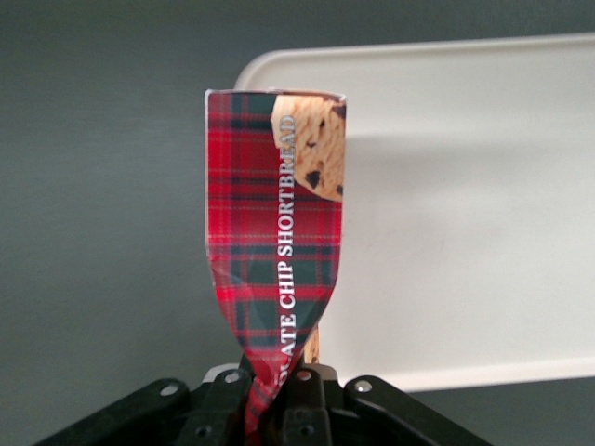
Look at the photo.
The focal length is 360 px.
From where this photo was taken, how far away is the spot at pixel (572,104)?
About 10.2 in from the camera.

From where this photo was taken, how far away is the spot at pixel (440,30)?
About 9.7 in from the camera.

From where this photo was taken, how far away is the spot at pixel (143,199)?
About 10.3 in from the camera.

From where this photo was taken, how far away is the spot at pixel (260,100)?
About 3.9 in from the camera.

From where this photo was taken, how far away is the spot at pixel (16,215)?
About 10.3 in from the camera.

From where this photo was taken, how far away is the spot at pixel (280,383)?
About 4.2 in from the camera.

